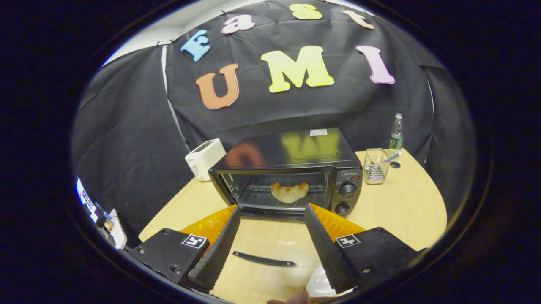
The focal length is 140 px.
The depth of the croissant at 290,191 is 334 millimeters.
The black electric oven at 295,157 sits 261 millimeters from the camera.
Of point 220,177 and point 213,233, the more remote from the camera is point 220,177.
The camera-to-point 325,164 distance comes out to 216 millimeters.
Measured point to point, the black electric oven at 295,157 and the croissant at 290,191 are 124 millimeters apart.
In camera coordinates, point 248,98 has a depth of 696 millimeters.
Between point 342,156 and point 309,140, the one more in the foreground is point 342,156.
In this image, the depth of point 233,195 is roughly 318 millimeters.
